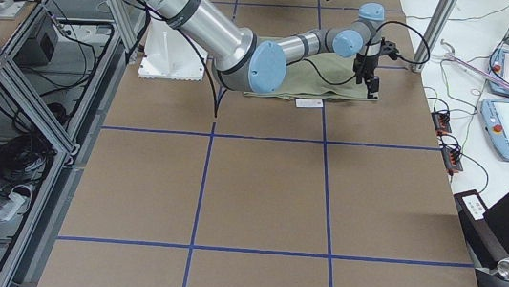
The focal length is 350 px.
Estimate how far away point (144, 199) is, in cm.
111.0
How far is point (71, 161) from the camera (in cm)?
212.2
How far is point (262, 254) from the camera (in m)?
1.009
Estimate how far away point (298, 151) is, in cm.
121.5
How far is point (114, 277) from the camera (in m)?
0.967
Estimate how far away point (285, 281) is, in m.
0.966
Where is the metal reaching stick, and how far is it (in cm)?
(466, 67), 160.3 cm
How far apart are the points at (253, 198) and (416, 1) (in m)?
1.518
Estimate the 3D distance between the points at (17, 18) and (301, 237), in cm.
165.8
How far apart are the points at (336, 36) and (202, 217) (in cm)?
67.2
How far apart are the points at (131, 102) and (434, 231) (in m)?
1.127
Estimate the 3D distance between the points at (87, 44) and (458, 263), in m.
2.673
